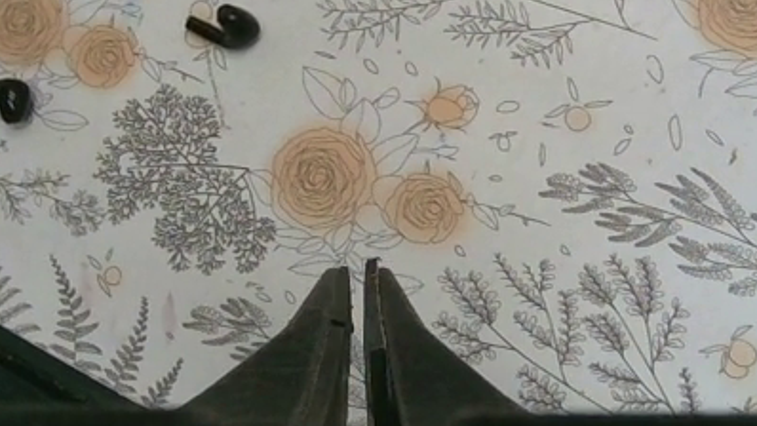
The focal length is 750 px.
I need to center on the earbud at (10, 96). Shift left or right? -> left
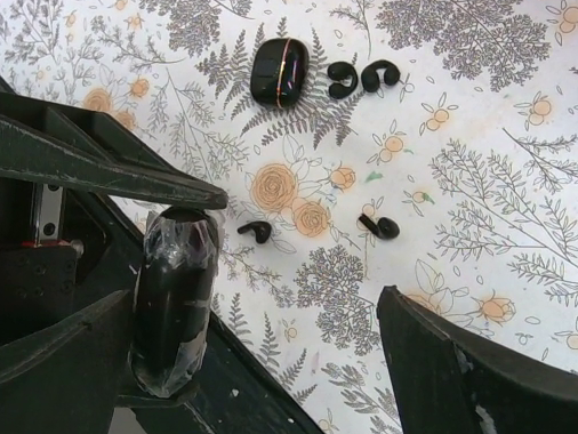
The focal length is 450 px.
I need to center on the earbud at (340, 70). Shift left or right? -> right
